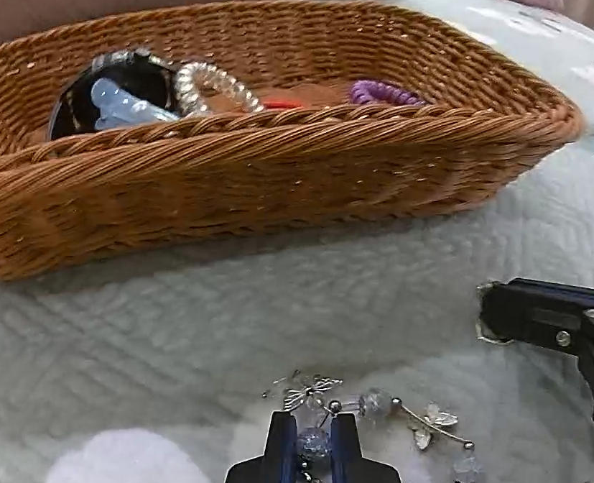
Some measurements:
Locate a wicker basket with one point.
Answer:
(255, 193)
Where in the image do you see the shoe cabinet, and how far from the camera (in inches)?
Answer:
Not in frame.
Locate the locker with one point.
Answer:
Can't see any locker.
